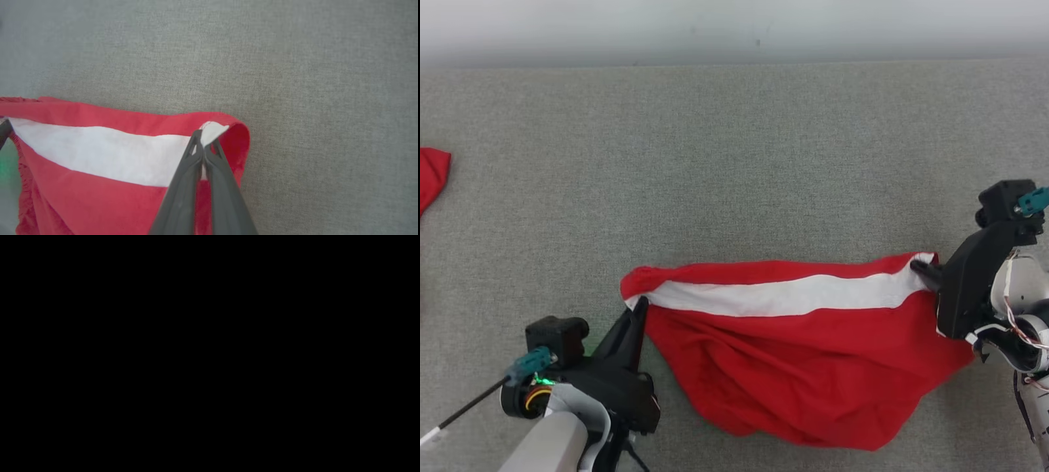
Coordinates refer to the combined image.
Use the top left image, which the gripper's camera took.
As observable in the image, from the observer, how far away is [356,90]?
0.399ft

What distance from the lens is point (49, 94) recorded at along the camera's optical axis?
0.652ft

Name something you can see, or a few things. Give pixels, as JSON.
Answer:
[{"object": "red hem", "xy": [240, 140]}]

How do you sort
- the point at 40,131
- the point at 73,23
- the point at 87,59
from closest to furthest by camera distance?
the point at 40,131
the point at 87,59
the point at 73,23

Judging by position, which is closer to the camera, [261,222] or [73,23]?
[261,222]

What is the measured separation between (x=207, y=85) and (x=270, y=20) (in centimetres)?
8.5

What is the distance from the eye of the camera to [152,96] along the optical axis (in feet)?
0.528

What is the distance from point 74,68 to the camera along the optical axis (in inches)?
7.58

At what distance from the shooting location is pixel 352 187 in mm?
116

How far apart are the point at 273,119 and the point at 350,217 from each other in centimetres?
9.3

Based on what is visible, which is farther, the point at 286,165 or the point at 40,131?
the point at 40,131

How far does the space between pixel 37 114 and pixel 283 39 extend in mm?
258

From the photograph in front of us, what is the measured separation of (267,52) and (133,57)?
140mm

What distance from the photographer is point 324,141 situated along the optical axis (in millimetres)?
123

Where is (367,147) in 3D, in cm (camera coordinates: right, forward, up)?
(12.0, 11.6, -1.3)

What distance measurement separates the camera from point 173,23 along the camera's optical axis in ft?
0.556

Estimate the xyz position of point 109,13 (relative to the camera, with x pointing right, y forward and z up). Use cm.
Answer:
(-12.8, 19.6, 15.0)

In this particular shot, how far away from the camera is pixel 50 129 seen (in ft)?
0.516
